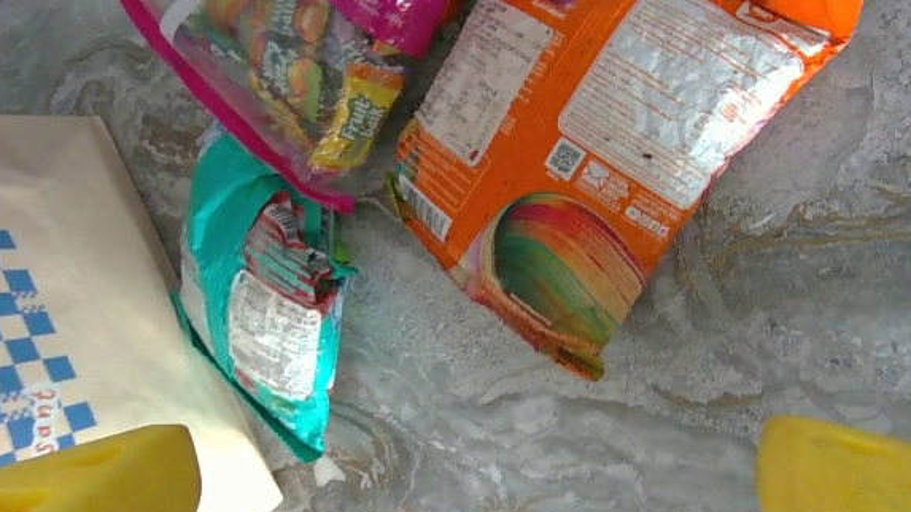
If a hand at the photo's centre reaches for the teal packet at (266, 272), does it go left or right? Left
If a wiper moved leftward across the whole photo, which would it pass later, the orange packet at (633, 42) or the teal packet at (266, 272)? The teal packet
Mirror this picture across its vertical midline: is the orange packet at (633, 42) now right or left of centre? Left
